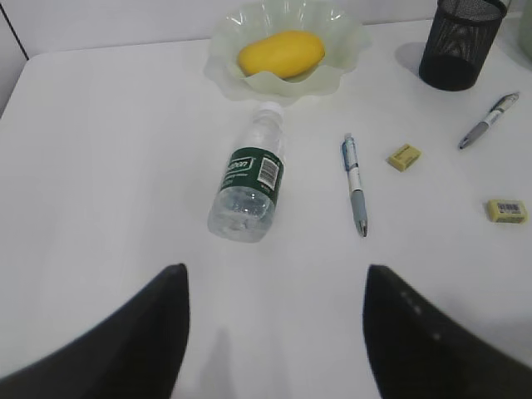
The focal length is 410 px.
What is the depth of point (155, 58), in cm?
61.8
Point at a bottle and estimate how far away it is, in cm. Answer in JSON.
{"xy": [241, 216], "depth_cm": 38.3}
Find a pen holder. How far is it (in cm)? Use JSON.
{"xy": [466, 25], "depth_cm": 48.6}
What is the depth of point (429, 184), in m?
0.445
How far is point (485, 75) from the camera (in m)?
0.572
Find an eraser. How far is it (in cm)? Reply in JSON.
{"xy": [407, 154], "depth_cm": 46.1}
